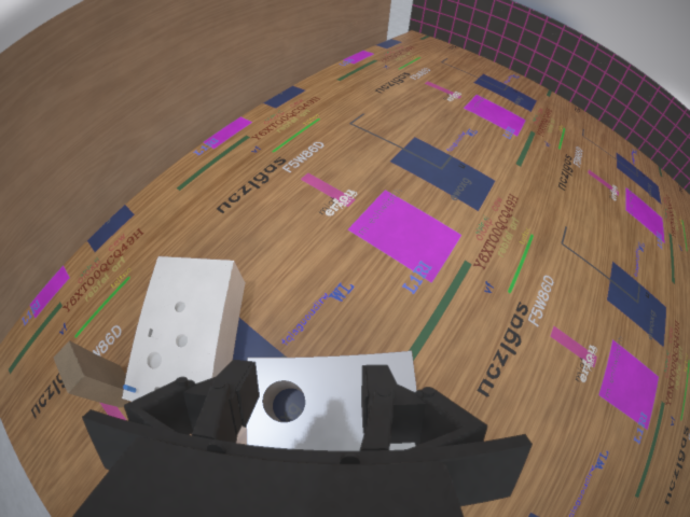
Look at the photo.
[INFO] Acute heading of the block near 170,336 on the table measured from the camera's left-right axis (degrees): 88
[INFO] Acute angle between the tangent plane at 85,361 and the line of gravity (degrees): 0
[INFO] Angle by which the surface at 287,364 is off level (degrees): 0
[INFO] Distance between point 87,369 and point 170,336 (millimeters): 88
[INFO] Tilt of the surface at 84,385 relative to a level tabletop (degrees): 89
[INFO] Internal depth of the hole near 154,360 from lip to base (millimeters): 6
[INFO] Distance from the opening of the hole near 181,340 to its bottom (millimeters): 5
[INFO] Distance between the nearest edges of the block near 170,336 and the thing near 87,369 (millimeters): 16
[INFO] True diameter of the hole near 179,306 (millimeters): 12
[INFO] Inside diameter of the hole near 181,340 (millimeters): 13
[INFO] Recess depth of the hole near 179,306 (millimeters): 5
